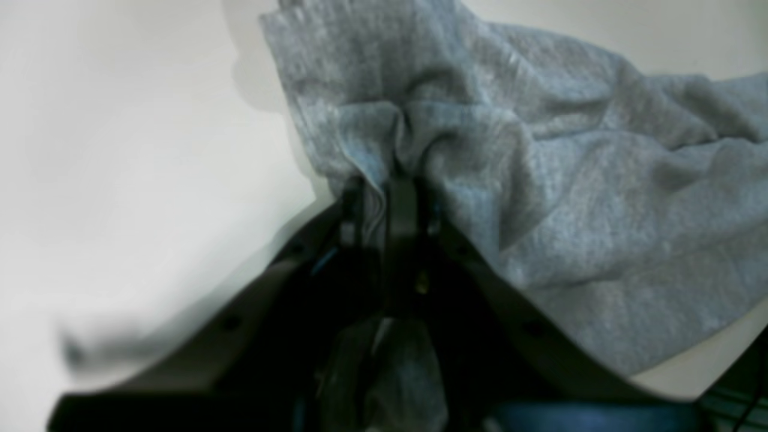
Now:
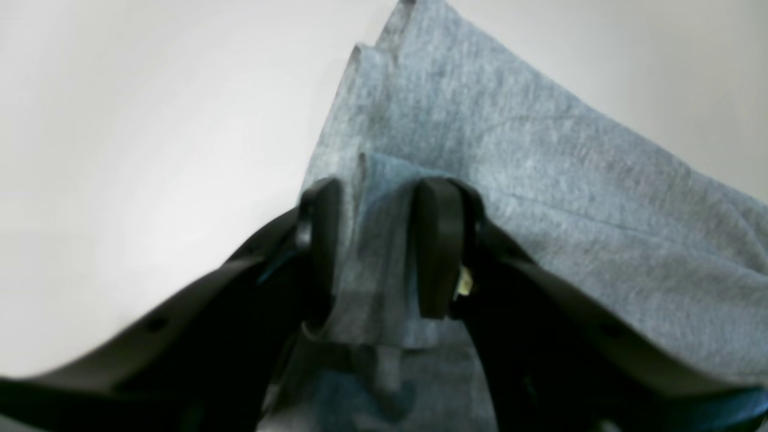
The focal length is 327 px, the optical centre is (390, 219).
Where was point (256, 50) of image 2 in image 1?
out of view
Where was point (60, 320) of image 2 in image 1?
out of view
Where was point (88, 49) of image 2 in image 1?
out of view
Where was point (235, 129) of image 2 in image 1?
out of view
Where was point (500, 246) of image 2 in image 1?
on the gripper
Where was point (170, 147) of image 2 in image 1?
out of view
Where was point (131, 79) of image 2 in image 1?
out of view
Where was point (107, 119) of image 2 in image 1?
out of view
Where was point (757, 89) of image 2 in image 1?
out of view
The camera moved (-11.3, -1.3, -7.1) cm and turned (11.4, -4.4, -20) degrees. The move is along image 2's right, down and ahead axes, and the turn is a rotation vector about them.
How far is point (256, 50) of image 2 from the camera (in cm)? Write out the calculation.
Same point in image 1: out of view, so can't triangulate
Depth by eye ≈ 14.7 cm
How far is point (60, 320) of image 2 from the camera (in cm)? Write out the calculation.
Same point in image 1: out of view, so can't triangulate
Depth by eye ≈ 13.1 cm
